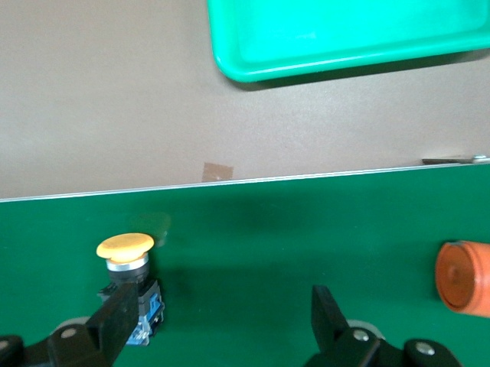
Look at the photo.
Input: Work out how far left or right the orange cylinder is from the claw. I need it in centimeters. Return JSON. Positive means right.
Output: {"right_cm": 14.7}
Input: Work out how far left or right the green tray seen at (x=262, y=38) is from the claw. I need it in centimeters. Return JSON. Use signs: + is right.
Output: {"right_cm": 2.7}
Input: wrist view, how much up or down to line the jaws with the green tray seen at (x=262, y=38) (centimeters)? Return JSON. Use signs: + is down.
Output: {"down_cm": -18.1}
Input: Along the line the hand is pointing, how far ahead of the fingertips does the green tray seen at (x=262, y=38) lie (centimeters)? Return JSON.
Output: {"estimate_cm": 12.9}
Input: How far ahead of the fingertips is the orange cylinder, measured along the gripper's pointing direction (centimeters)? Return JSON.
Output: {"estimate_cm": 2.1}
